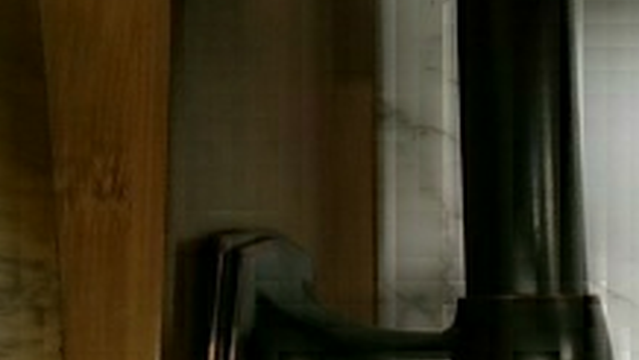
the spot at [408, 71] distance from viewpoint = 26.7 centimeters
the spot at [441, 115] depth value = 26.4 centimeters
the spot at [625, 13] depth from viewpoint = 26.5 centimeters
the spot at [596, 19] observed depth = 26.6 centimeters
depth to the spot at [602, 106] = 26.5 centimeters
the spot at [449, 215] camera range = 26.2 centimeters
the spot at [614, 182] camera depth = 26.3 centimeters
